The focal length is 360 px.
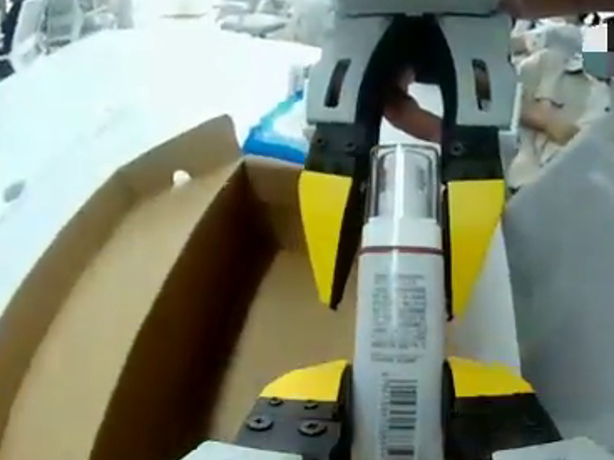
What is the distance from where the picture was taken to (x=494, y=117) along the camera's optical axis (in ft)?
0.359

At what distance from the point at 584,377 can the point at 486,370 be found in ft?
0.722

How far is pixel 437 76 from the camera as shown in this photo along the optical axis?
0.140m

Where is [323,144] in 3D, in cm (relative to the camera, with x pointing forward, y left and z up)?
(13.0, -0.6, 3.2)

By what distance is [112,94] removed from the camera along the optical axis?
54.4 centimetres

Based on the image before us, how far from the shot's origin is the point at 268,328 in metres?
0.262

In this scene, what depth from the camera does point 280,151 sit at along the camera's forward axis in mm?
377

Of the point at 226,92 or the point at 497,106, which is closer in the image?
the point at 497,106

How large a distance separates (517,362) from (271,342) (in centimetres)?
19.9

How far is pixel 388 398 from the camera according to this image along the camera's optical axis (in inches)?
3.58

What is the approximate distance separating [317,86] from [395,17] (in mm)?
49

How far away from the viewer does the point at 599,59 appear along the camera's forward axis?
2.578 ft

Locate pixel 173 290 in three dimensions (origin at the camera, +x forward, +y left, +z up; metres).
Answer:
(0.193, 0.079, -0.035)

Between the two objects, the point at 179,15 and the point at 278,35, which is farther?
the point at 179,15

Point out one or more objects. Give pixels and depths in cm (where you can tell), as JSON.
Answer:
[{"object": "white spray bottle", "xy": [399, 452], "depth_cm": 8.4}, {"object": "open brown cardboard shoe box", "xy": [101, 343]}]

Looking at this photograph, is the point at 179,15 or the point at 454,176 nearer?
the point at 454,176

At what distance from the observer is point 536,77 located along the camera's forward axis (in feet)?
3.186

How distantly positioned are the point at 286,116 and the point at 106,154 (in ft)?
0.826
